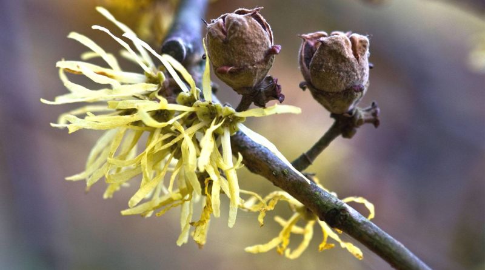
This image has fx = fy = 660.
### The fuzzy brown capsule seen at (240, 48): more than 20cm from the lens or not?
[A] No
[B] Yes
[A] No

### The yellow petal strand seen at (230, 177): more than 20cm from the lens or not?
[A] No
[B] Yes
[A] No

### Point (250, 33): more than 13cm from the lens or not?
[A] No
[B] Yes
[A] No

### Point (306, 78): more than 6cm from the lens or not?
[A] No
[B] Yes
[B] Yes

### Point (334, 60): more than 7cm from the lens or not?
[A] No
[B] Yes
[B] Yes

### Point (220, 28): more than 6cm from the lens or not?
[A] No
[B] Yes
[B] Yes

